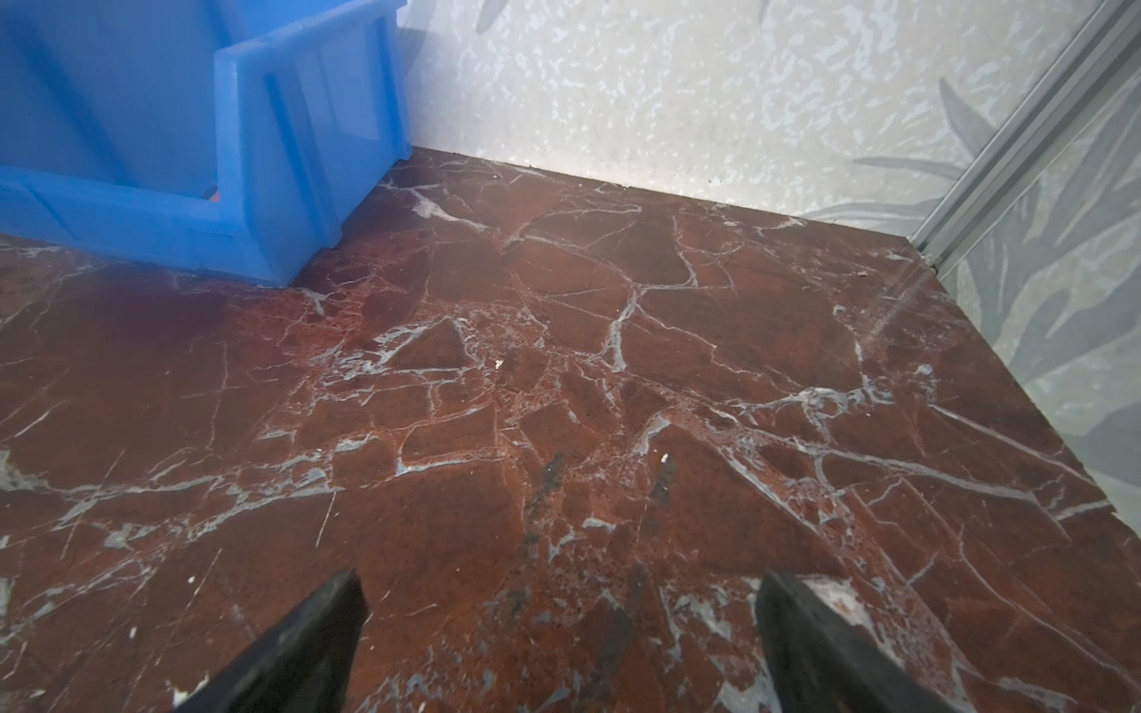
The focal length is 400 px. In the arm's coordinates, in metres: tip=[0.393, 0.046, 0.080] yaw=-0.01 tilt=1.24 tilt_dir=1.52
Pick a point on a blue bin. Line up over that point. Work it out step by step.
Blue bin: at (204, 127)
Where the gripper would land: (532, 653)
Error right in the picture: about -0.266 m
Error up in the picture: about 0.311 m
Picture right, in the arm's axes = (cos(yaw), sin(yaw)) = (cos(-0.01), sin(-0.01)) = (1.000, -0.010)
Picture up, in the arm's axes = (-sin(yaw), cos(yaw)) = (0.010, 1.000)
Move = error right * picture right + error up * picture up = -0.266 * (1.000, -0.010) + 0.311 * (0.010, 1.000) = (-0.263, 0.314) m
New position = tip + move = (0.393, 0.046) + (-0.263, 0.314) = (0.130, 0.360) m
Distance to move = sqrt((-0.263)^2 + 0.314^2) = 0.410 m
Lined up already (within 0.02 m)? 0.410 >= 0.02, so no
